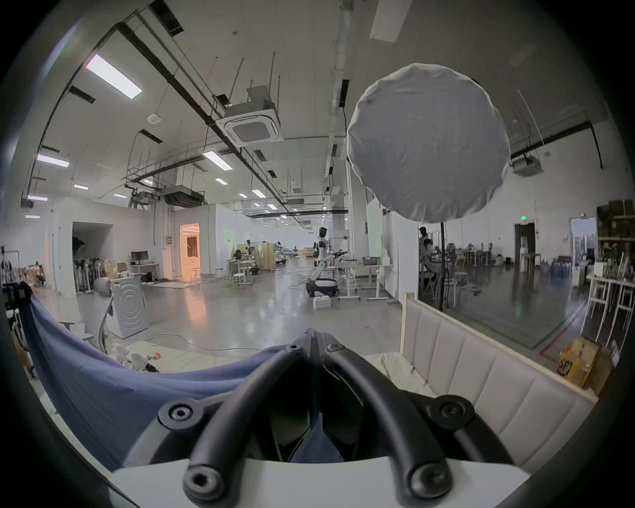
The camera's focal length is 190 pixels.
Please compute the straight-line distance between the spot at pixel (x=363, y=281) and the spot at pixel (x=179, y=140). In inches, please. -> 302.6in.
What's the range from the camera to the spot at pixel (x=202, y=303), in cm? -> 366.8cm.
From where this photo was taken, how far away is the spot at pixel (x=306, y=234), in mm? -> 7594mm.
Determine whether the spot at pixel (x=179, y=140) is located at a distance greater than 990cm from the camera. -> No.
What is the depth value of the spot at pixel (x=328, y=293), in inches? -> 154.4in.
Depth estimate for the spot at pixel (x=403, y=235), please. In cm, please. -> 291.1cm.
